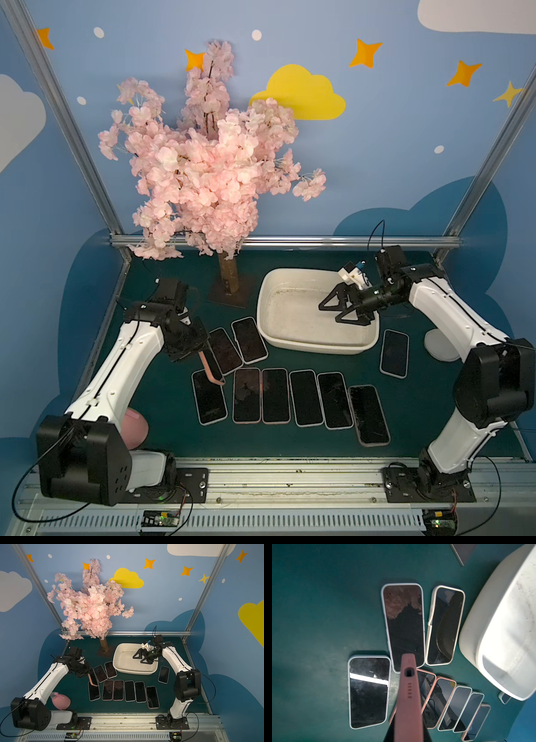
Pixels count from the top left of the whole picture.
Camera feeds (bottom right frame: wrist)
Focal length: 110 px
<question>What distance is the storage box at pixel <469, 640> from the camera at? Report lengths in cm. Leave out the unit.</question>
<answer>22</answer>
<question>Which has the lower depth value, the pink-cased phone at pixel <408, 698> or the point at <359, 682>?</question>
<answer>pink-cased phone at pixel <408, 698></answer>
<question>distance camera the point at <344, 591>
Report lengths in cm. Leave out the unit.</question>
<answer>17</answer>
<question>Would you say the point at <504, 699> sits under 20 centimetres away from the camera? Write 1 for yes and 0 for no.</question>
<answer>0</answer>
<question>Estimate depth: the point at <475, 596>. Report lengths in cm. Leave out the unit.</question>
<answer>26</answer>
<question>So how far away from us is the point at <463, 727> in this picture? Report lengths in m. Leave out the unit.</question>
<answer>0.37</answer>
